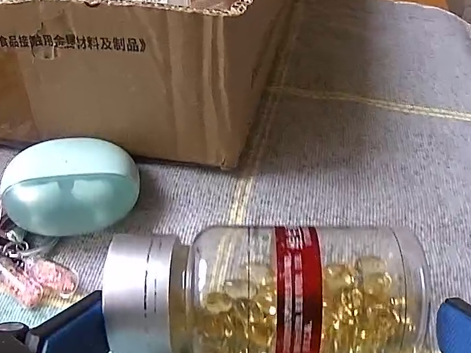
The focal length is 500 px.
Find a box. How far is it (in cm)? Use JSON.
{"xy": [168, 83], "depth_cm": 18.6}
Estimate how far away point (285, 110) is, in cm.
26.0
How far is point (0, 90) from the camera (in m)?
0.198
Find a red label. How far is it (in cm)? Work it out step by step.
Location: (297, 251)
Endpoints: (277, 298), (322, 298)
Size in pixels = 322 - 277 = 45 px
True size ~ 1.1 cm
Depth = focal length * true size / size in pixels = 500 * 1.1 / 45 = 12.2 cm
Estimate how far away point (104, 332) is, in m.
0.115
